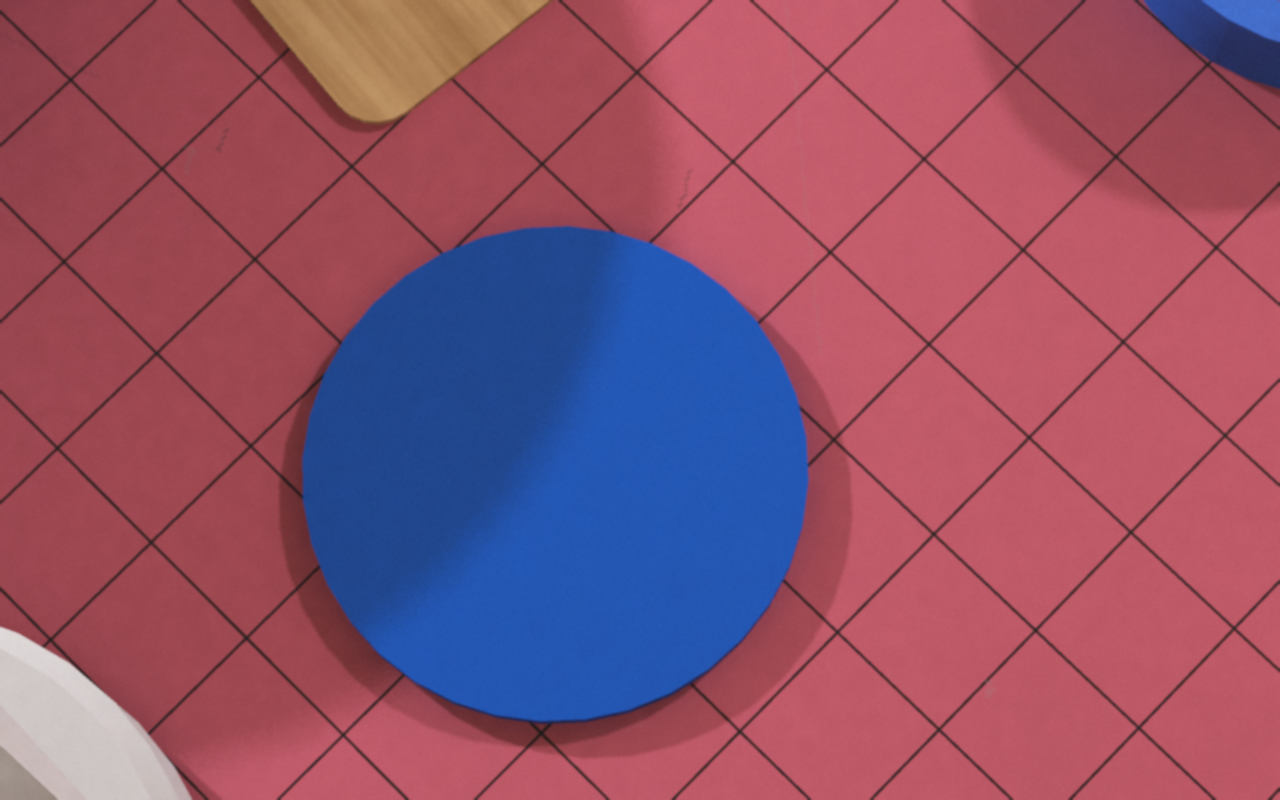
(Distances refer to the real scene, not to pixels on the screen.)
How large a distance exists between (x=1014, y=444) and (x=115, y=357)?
6.86 inches

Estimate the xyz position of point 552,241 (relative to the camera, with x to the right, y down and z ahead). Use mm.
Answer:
(-17, -31, 662)

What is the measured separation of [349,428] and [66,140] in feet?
0.27

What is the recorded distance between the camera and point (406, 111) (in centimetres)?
67.2

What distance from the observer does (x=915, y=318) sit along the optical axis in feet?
2.17

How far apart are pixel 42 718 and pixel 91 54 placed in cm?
14.2

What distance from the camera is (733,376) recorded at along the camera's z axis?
2.150ft

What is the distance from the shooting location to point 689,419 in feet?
2.14

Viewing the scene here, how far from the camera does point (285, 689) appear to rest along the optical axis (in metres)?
0.65

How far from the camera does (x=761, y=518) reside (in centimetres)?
64.9

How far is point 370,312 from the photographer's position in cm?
66.0

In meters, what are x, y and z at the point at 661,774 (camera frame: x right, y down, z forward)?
(0.004, 0.070, 0.642)

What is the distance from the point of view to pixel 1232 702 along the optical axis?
64.2 cm

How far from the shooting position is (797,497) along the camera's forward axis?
2.130 ft

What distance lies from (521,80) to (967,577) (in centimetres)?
13.1

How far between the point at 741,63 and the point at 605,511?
9.5 centimetres

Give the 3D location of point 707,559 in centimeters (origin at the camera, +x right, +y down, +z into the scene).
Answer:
(1.3, 3.0, 64.7)

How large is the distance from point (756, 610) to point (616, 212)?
84mm
